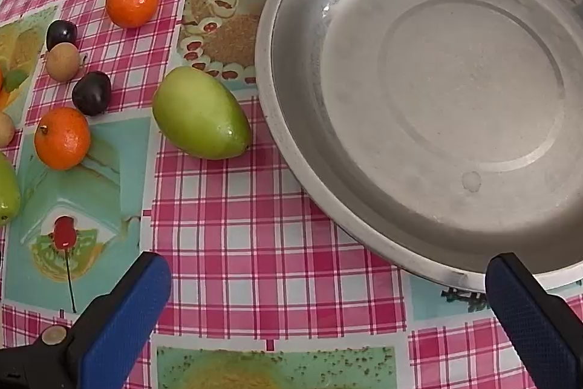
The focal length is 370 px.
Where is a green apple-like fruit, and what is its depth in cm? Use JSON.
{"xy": [195, 111], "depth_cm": 15.7}
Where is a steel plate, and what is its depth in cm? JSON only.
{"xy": [460, 95], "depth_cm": 19.0}
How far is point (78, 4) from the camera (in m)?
0.238
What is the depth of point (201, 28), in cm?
21.7
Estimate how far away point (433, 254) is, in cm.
13.7
